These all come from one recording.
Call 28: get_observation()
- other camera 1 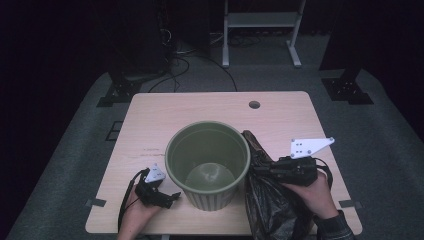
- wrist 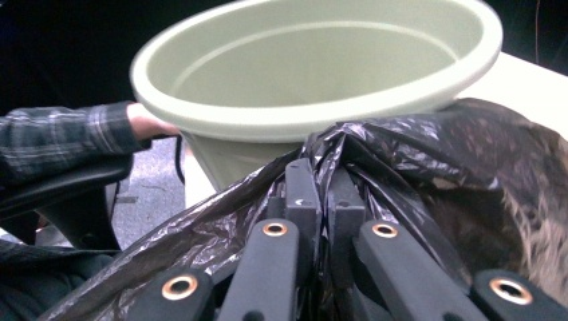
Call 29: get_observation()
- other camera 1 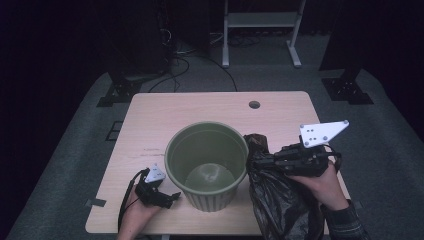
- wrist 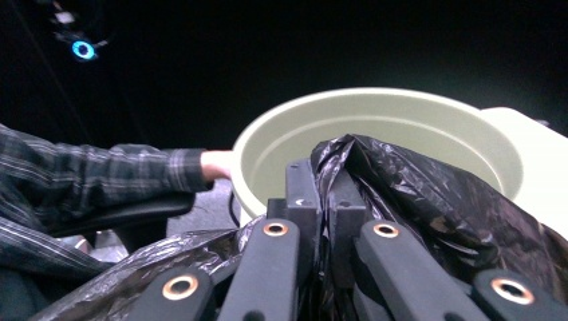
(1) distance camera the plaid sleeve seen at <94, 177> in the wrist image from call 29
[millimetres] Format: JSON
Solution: {"answer_mm": 448}
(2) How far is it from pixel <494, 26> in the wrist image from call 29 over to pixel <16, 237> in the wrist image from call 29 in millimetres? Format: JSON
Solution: {"answer_mm": 1454}
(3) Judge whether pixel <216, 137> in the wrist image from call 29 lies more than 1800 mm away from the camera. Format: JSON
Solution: {"answer": false}
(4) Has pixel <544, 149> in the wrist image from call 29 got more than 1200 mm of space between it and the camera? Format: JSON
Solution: {"answer": false}
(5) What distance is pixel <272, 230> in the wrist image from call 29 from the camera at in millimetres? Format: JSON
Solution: {"answer_mm": 71}
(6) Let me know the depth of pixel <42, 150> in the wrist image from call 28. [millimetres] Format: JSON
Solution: {"answer_mm": 383}
